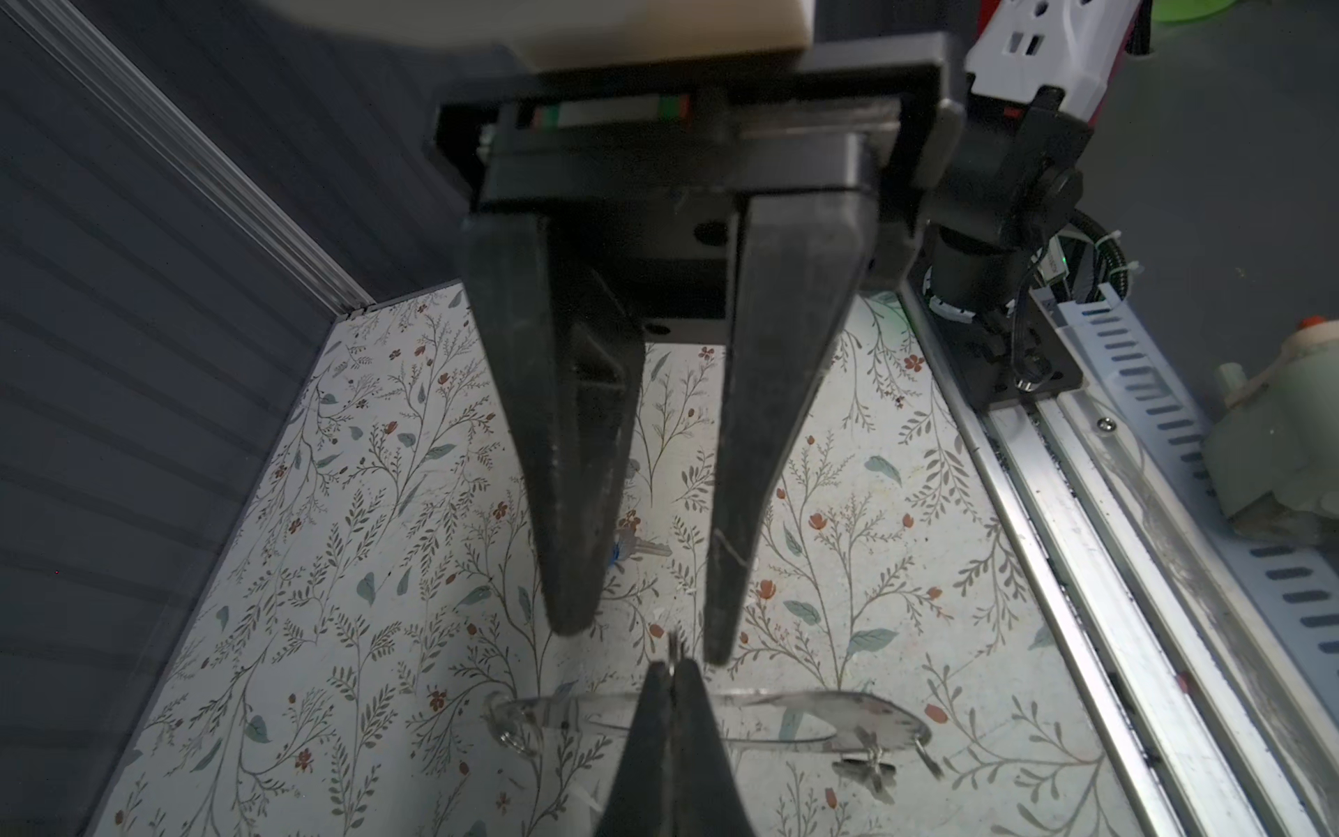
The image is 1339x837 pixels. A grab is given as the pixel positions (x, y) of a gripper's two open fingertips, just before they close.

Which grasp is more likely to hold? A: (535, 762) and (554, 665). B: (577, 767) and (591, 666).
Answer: B

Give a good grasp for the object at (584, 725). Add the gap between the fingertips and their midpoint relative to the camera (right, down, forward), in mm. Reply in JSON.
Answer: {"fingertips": [[589, 757], [595, 674]], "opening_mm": 43, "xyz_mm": [-50, 179, 304]}

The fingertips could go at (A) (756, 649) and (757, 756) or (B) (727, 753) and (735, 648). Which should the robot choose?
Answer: A

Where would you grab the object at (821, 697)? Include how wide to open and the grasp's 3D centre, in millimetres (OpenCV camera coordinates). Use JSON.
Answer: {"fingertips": [[773, 736], [777, 666]], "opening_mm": 34, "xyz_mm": [63, 156, 279]}

